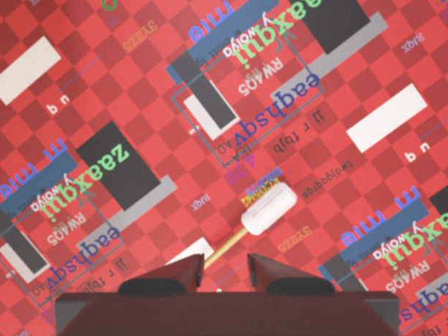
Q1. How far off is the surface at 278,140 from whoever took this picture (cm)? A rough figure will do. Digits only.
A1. 21

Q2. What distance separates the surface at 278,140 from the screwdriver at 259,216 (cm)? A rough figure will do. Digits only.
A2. 7

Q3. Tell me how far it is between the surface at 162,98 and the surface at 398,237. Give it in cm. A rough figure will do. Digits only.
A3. 24

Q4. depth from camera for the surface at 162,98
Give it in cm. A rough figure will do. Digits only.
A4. 21

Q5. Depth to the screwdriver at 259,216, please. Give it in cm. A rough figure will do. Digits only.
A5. 20

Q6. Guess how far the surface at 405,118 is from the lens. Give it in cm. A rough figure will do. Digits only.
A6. 21

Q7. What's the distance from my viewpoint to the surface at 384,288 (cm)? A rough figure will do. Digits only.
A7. 22

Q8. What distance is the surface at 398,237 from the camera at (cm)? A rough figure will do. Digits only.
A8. 22

